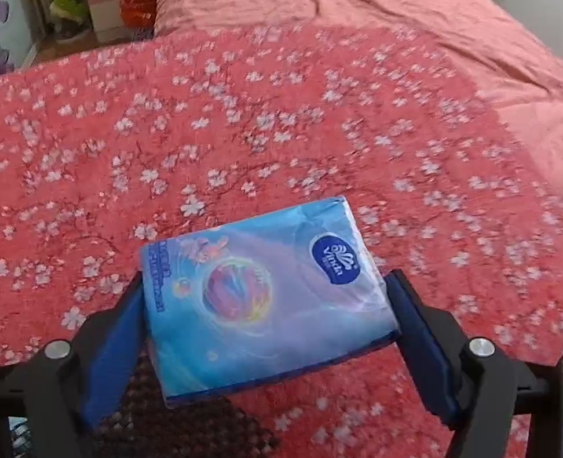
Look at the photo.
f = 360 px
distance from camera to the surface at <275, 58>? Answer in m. 0.262 metres
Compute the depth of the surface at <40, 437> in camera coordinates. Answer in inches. 1.8 inches
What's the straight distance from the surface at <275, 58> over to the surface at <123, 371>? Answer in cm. 25.2 centimetres
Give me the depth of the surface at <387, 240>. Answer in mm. 180 millimetres
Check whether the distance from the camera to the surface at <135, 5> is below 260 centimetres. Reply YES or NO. YES
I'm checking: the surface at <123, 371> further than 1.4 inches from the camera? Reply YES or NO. YES
